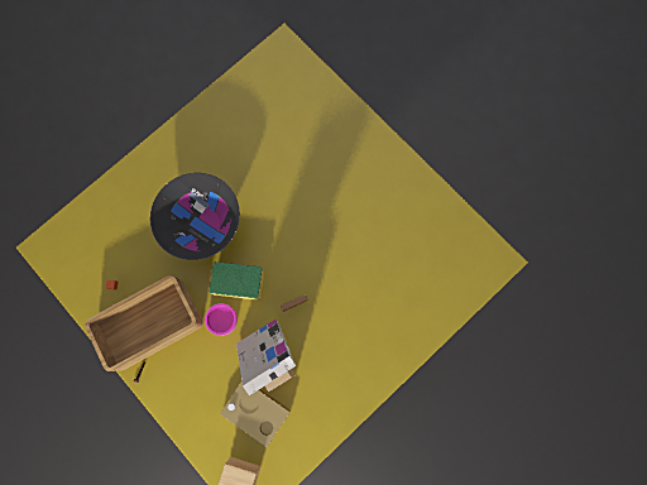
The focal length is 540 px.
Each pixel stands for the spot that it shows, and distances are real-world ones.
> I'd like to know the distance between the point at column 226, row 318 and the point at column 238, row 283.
8.5 centimeters
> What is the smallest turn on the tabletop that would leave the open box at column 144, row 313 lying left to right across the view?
29 degrees
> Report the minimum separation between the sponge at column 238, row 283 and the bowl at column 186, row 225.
2.2 centimeters
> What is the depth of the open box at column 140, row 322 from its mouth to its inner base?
5.2 centimeters
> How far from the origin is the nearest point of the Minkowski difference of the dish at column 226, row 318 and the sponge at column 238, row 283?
1.7 centimeters
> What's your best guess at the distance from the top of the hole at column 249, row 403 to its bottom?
0.3 centimeters
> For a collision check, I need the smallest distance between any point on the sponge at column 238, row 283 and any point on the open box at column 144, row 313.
4.5 centimeters
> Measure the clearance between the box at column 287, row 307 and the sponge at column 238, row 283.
4.7 centimeters
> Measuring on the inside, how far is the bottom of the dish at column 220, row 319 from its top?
1.9 centimeters
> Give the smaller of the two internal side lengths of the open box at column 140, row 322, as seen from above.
10.2 centimeters
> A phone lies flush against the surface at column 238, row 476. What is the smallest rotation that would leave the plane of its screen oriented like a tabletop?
1 degree
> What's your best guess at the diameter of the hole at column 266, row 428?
2.7 centimeters
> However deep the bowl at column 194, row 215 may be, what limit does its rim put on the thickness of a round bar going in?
18.2 centimeters
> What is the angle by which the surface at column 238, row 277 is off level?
0 degrees
